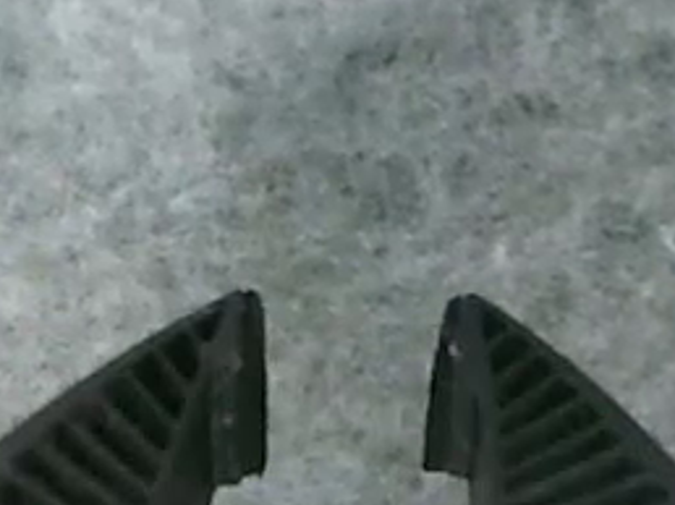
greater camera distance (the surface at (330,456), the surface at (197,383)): The surface at (330,456)
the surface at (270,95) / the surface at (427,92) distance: 1.8 cm
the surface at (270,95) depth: 13.5 cm
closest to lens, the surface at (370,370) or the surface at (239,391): The surface at (239,391)
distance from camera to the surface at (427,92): 13.6 cm
